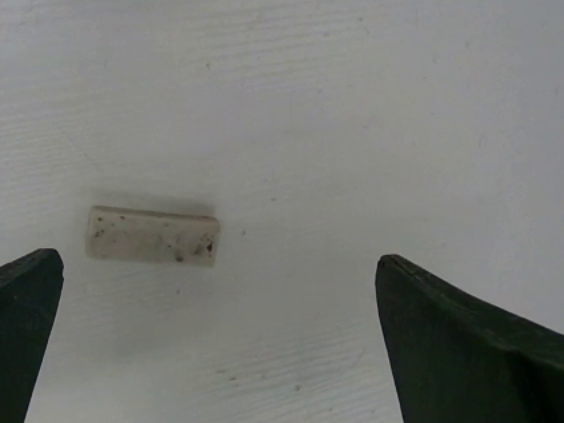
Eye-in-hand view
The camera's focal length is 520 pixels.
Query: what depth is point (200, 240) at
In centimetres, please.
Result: Depth: 21.6 cm.
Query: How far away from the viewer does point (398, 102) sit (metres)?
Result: Roughly 0.244 m.
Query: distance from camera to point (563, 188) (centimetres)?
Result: Around 29.1 cm.
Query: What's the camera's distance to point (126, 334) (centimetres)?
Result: About 22.6 cm from the camera.
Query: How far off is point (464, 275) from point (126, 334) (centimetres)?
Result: Roughly 17.5 cm.
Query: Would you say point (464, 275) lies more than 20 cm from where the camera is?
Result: Yes
